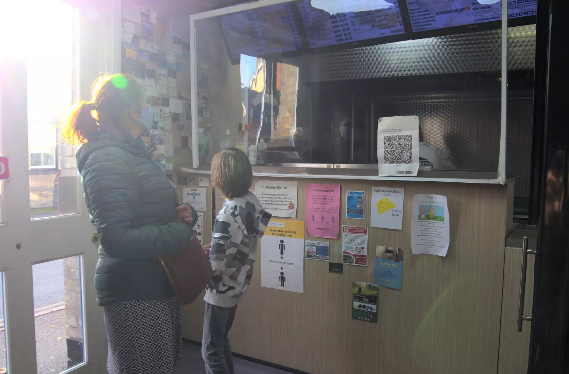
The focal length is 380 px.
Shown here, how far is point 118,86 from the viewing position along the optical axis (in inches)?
47.8

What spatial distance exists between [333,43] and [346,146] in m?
0.69

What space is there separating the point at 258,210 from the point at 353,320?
80 cm

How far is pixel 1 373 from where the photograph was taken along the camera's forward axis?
1575 mm

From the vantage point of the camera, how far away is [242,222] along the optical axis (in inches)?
58.8

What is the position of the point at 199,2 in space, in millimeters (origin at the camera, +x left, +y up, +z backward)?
(540, 1171, -2385)

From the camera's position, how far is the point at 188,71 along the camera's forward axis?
250 cm

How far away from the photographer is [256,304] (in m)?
2.14

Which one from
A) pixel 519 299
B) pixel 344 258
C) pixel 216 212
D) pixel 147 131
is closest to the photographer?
pixel 519 299

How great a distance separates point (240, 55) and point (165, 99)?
1.86ft

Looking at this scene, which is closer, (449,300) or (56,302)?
(449,300)

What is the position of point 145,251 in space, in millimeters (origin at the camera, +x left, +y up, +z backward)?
(417, -193, -1134)

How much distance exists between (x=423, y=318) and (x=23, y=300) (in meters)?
1.76

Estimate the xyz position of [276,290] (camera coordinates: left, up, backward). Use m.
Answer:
(0.05, -0.58, -2.09)

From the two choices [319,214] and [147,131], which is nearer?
[147,131]

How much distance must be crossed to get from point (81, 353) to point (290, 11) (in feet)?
7.22

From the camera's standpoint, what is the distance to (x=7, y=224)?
157 centimetres

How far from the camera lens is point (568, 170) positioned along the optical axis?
59cm

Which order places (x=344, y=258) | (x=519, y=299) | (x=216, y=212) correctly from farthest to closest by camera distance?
(x=216, y=212) → (x=344, y=258) → (x=519, y=299)

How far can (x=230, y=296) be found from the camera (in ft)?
4.98

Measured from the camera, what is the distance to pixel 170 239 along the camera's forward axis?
1.18 m

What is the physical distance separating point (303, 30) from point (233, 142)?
2.68 feet

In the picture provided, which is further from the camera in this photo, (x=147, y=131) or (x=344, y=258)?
(x=344, y=258)
